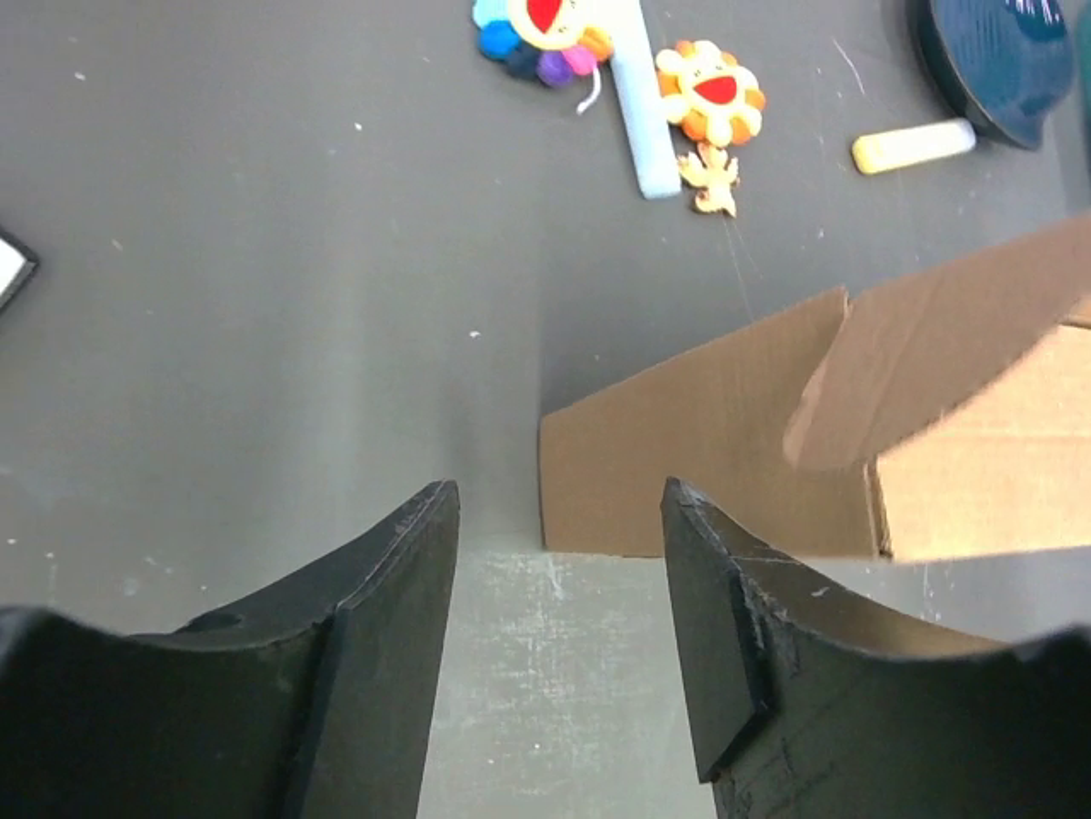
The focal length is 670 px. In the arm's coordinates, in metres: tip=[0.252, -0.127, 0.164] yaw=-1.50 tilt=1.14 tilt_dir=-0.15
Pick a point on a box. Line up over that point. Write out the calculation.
Box: at (708, 451)
Where the gripper would land: (411, 524)
Gap right in the image ≈ 0.060 m
Gap up in the image ≈ 0.018 m
Image right, in the arm's axes = (cos(yaw), sin(yaw)) = (cos(-1.50), sin(-1.50)) = (0.071, -0.997)
Image up, in the arm's axes = (-sin(yaw), cos(yaw)) = (0.997, 0.071)
Move = gap right * image right + gap up * image up = 0.060 * (0.071, -0.997) + 0.018 * (0.997, 0.071) = (0.022, -0.059) m
Target = tip + move = (0.252, -0.127) + (0.022, -0.059) = (0.274, -0.186) m
Distance to move = sqrt(0.022^2 + (-0.059)^2) = 0.063 m
Lined up before moving (within 0.02 m)? 0.063 >= 0.02, so no
